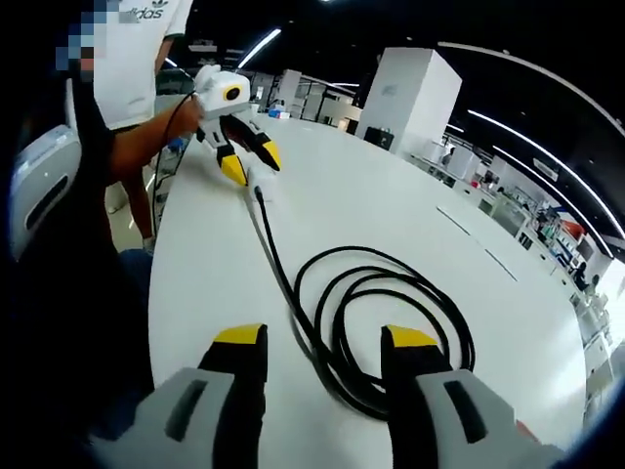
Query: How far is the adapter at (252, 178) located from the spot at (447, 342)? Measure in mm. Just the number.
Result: 286
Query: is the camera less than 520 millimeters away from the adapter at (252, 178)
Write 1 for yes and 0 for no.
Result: 1
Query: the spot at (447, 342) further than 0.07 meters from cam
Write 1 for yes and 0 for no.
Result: 1
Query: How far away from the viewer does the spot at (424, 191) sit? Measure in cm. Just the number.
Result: 62.8
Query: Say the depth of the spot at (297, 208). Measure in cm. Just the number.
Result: 27.2
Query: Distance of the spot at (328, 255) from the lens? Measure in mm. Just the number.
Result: 209
